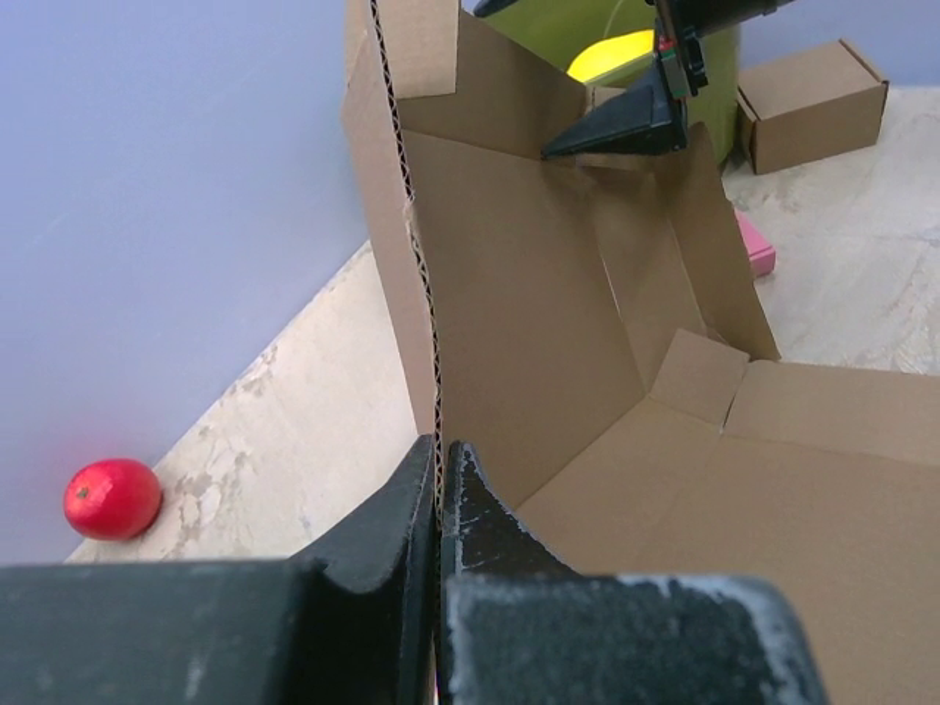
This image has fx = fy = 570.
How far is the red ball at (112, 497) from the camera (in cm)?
52.1
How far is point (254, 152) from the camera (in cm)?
60.9
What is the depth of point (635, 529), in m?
0.304
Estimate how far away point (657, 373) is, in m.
0.426
